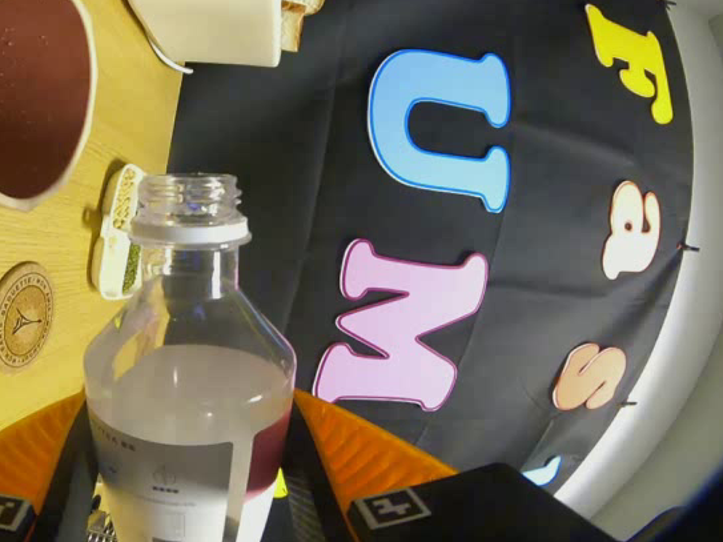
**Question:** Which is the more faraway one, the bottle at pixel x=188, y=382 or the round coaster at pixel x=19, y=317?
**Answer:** The round coaster.

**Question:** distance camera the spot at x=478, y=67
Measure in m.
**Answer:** ~0.802 metres.

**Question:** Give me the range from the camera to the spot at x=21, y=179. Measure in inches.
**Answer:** ~3.3 inches.

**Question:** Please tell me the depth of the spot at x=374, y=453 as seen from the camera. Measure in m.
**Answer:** ~0.111 metres.

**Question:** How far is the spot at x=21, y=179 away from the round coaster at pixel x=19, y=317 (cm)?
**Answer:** ~17.7 centimetres.

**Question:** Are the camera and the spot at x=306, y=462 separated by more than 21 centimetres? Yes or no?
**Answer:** No.

